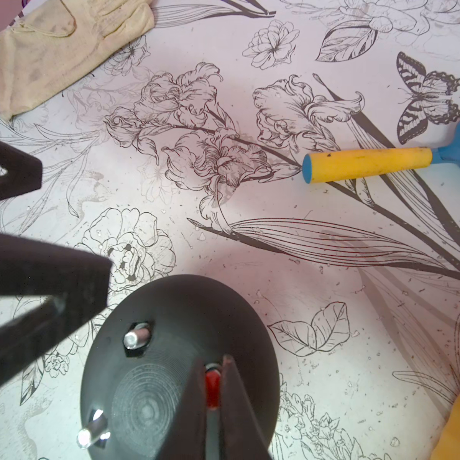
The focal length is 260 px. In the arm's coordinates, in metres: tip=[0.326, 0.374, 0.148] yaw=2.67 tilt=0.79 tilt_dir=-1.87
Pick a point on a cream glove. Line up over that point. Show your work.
Cream glove: pixel (45, 51)
Where the gripper would land: (239, 341)
Gap right in the image ≈ -0.243 m
Gap up in the image ≈ 0.322 m
Image right, in the arm's axes = (cos(yaw), sin(yaw)) = (cos(2.67), sin(2.67)) = (-0.891, 0.454)
Image up, in the arm's axes = (-sin(yaw), cos(yaw)) = (-0.454, -0.891)
Move = gap right * image right + gap up * image up = -0.243 * (-0.891, 0.454) + 0.322 * (-0.454, -0.891) = (0.070, -0.397) m
New position = tip + move = (0.326, 0.374) + (0.070, -0.397) = (0.396, -0.023) m
Length of the move = sqrt(0.070^2 + (-0.397)^2) = 0.403 m
Lined up before moving (within 0.02 m)? 0.403 >= 0.02, so no
